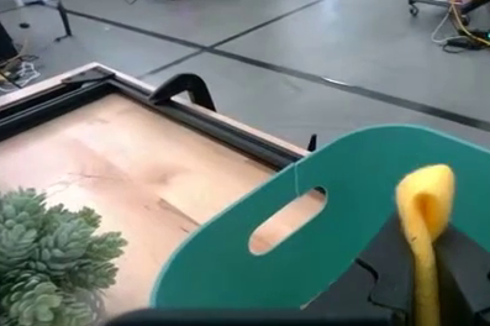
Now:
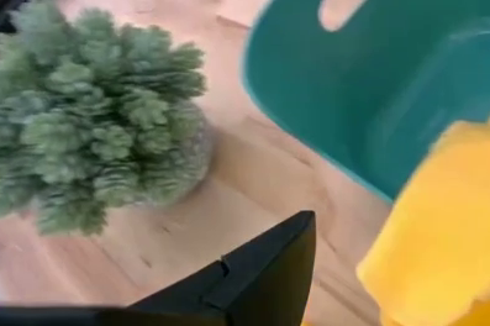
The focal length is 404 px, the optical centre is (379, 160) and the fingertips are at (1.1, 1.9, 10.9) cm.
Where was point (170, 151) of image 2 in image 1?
out of view
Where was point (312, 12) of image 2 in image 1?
[245, 238]
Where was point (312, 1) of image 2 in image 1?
[245, 227]
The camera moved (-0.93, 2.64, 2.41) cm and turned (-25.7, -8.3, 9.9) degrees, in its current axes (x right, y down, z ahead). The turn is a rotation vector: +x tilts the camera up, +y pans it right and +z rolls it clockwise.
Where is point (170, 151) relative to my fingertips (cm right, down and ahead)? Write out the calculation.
Same point in image 1: out of view, so can't triangulate
Depth ≈ 25.1 cm
Right of the camera = (x - centre x) · depth / focal length = (170 - 379) · 25.1 / 404 = -13.0 cm
Down from the camera = (y - centre y) · depth / focal length = (151 - 160) · 25.1 / 404 = -0.6 cm
From the fingertips = (right, down, depth) - fingertips = (-13.0, -0.6, 25.1) - (1.1, 1.9, 10.9) = (-14.1, -2.5, 14.2) cm
Is that point where the fingertips would close? no
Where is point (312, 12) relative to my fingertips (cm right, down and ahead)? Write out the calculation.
Same point in image 1: (245, 238)
Lens distortion: small
Without the rotation = (245, 238) rotated by (25.7, 8.3, -9.9) degrees = (307, 71)
Shift in y = 71 - 12 = 59 px
Pixels from centre = 71 - 160 = -89 px
Depth = (focal length · move down - pixels from centre · move ahead) / shift = (404 · 2.64 - (-89) · 2.41) / 59 = (1066.56 - (-214.49)) / 59 = 1281.05 / 59 = 21.7 cm
Right of the camera = (x - centre x) · depth / focal length = (312 - 379) · 21.7 / 404 = -3.6 cm
Down from the camera = (y - centre y) · depth / focal length = (12 - 160) · 21.7 / 404 = -7.9 cm
From the fingertips = (right, down, depth) - fingertips = (-3.6, -7.9, 21.7) - (1.1, 1.9, 10.9) = (-4.7, -9.8, 10.8) cm
Is that point where the fingertips would close? no
